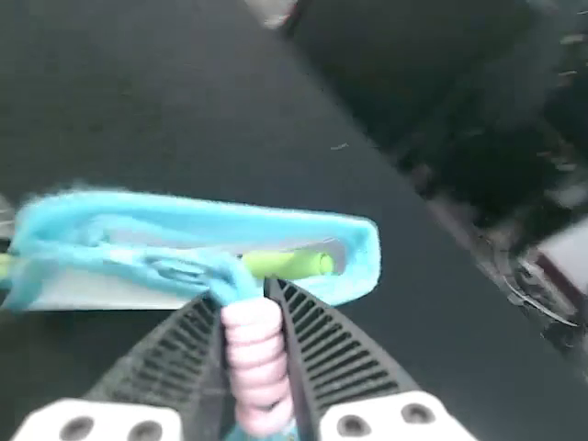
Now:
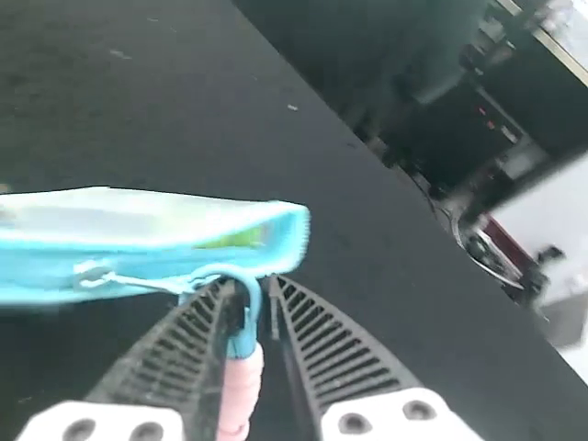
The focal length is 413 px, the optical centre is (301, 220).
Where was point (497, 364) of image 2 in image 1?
[542, 410]
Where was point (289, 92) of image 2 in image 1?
[341, 137]
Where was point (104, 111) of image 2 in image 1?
[178, 160]
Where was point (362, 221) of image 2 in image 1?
[408, 262]
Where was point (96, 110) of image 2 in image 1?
[172, 159]
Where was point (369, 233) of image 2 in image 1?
[415, 274]
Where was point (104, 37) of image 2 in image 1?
[179, 92]
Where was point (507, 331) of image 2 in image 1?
[554, 377]
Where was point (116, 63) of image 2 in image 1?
[189, 116]
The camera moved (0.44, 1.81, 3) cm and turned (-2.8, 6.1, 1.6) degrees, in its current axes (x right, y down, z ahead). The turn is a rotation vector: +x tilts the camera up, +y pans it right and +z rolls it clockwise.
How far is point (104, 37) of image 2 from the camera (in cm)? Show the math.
Match in image 1: (179, 92)
Lens distortion: small
Corrected for the turn = (179, 92) rotated by (2.8, -6.1, -1.6) degrees = (123, 68)
Parallax in y = 68 - 37 = 31 px
Pixels from centre = 68 - 220 = -152 px
Depth = (focal length · move down - pixels from centre · move ahead) / parallax = (413 · 1.81 - (-152) · 3) / 31 = (747.53 - (-456)) / 31 = 1203.53 / 31 = 38.8 cm
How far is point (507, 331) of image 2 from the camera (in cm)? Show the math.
Match in image 1: (554, 377)
Lens distortion: small
Corrected for the turn = (554, 377) rotated by (2.8, -6.1, -1.6) degrees = (497, 340)
Parallax in x = 497 - 507 = -10 px
Pixels from centre = 497 - 301 = 196 px
Depth = (focal length · move right - pixels from centre · move ahead) / parallax = (413 · 0.44 - 196 · 3) / (-10) = (181.72 - 588) / (-10) = -406.28 / (-10) = 40.6 cm
